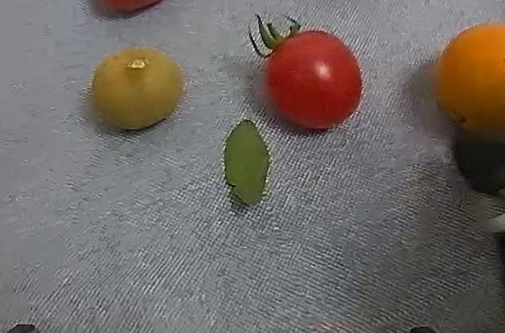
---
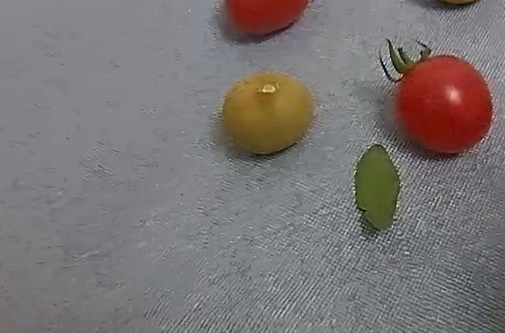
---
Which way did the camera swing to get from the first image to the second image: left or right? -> Left.
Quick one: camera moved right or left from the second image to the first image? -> Right.
